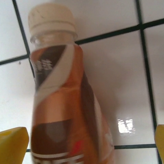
**As the gripper's camera sees it, which way, up or down, to aim at the brown-labelled bottle at pixel (64, 113)? Reply in plain English.**
To be aimed dead at the brown-labelled bottle at pixel (64, 113), I should move in my camera view up.

**How far to the side of the end effector does the brown-labelled bottle at pixel (64, 113) lie in m? Reply in plain English.**
To be in line with the brown-labelled bottle at pixel (64, 113), the fingertips should slide 0.016 m left.

**How far is the brown-labelled bottle at pixel (64, 113) from where the picture was taken in m? Reply in plain English.**
The distance from the camera to the brown-labelled bottle at pixel (64, 113) is 0.080 m.

